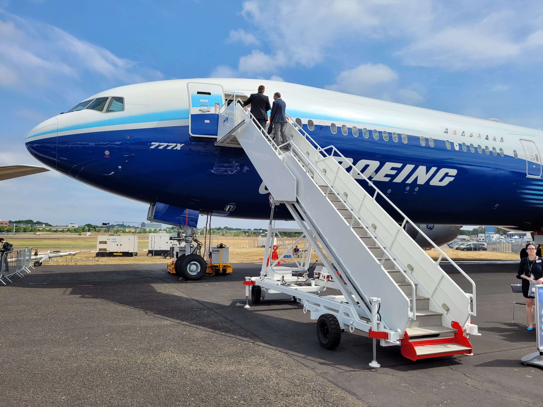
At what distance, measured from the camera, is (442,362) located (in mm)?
5402

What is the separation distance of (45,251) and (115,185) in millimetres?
22853

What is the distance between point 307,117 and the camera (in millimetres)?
11922

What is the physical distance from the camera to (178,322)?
723cm

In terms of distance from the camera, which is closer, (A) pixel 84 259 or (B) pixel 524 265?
(B) pixel 524 265

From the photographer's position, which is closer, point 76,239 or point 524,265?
point 524,265

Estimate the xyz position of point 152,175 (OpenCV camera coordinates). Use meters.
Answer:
(-3.41, -0.79, 10.98)

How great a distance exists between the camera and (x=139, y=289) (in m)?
11.1

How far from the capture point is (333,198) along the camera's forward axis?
24.1 feet

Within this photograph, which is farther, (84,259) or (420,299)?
(84,259)

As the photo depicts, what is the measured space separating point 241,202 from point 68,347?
7335mm

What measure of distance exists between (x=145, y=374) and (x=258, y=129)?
539 centimetres

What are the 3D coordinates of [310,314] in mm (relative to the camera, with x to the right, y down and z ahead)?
(798, 2288, 7898)

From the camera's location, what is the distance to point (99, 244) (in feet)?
87.2

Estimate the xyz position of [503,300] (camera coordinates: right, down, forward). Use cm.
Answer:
(657, 274, 1083)

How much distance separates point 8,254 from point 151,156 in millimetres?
7410

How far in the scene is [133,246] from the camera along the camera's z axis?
1072 inches

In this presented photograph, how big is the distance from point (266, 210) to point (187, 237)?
9.26 ft

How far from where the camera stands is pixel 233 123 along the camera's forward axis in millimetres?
9719

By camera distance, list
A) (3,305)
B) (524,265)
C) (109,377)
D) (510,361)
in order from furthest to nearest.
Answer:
(3,305) > (524,265) > (510,361) > (109,377)

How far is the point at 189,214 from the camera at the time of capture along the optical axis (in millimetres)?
12438

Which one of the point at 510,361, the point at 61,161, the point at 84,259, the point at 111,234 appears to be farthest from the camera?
the point at 111,234

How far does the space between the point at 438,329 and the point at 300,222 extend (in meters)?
2.94
